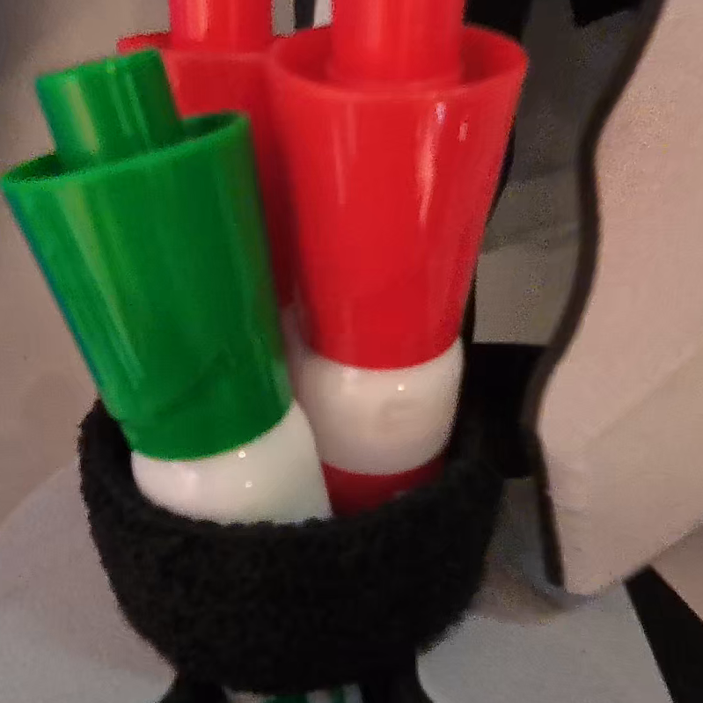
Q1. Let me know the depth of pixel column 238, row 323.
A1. About 5.3 cm.

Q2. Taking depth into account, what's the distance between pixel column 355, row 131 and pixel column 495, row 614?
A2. Close to 5.5 cm.

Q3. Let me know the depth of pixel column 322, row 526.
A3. Approximately 5.9 cm.

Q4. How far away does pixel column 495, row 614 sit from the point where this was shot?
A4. Roughly 7.9 cm from the viewpoint.

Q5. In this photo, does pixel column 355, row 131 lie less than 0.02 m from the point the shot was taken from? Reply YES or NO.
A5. NO

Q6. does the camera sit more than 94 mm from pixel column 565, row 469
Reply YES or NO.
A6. NO

